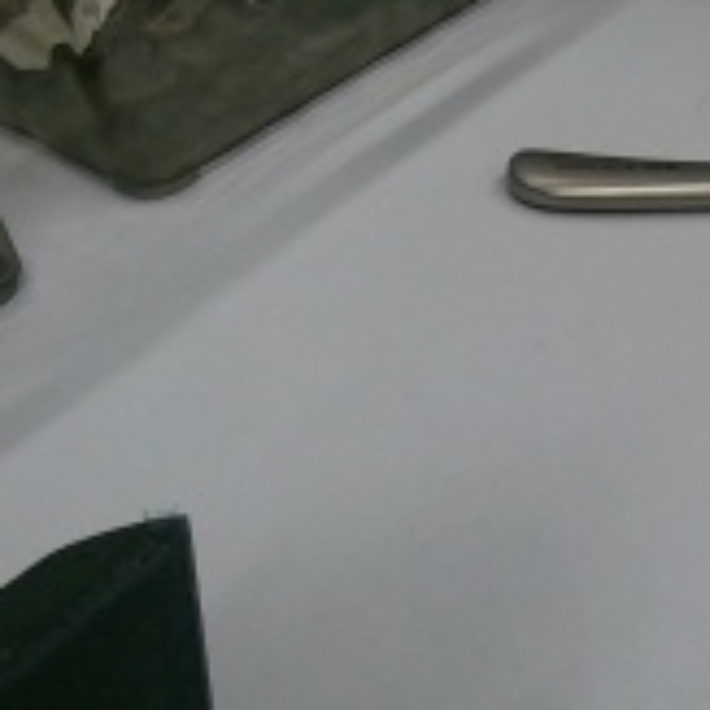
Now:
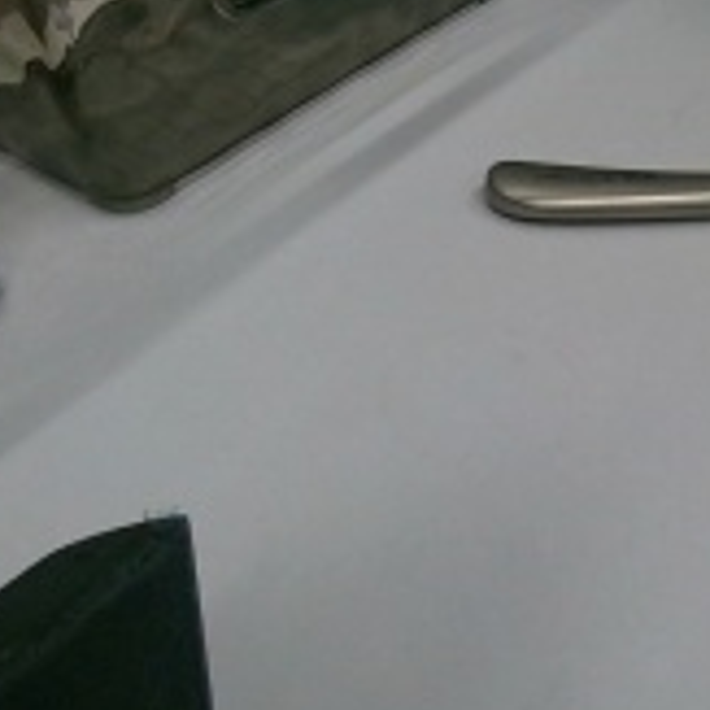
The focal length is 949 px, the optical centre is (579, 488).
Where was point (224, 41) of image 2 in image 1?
[248, 27]
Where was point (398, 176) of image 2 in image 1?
[419, 164]
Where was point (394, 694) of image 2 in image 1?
[417, 680]
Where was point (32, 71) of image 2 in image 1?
[58, 56]
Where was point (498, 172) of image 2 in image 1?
[519, 160]
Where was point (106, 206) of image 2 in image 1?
[130, 192]
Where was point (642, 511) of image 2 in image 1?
[664, 501]
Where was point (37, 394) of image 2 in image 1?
[61, 378]
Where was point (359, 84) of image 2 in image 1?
[380, 73]
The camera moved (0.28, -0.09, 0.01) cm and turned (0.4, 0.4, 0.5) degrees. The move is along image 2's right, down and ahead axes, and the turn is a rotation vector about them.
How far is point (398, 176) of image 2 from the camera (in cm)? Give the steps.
In image 1: (419, 164)
Lens distortion: small
With the camera's turn undone = (419, 164) rotated by (-0.4, -0.4, -0.5) degrees = (410, 172)
Parallax in x = 410 - 398 = 12 px
Pixels from centre = 410 - 579 = -169 px
Depth = (focal length × move right - pixels from centre × move ahead) / parallax = (949 × 0.28 - (-169) × 0.01) / 12 = (265.72 - (-1.69)) / 12 = 267.41 / 12 = 22.3 cm
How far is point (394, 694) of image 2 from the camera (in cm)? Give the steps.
In image 1: (417, 680)
Lens distortion: small
With the camera's turn undone = (417, 680) rotated by (-0.4, -0.4, -0.5) degrees = (412, 689)
Parallax in x = 412 - 394 = 18 px
Pixels from centre = 412 - 579 = -167 px
Depth = (focal length × move right - pixels from centre × move ahead) / parallax = (949 × 0.28 - (-167) × 0.01) / 18 = (265.72 - (-1.67)) / 18 = 267.39 / 18 = 14.9 cm
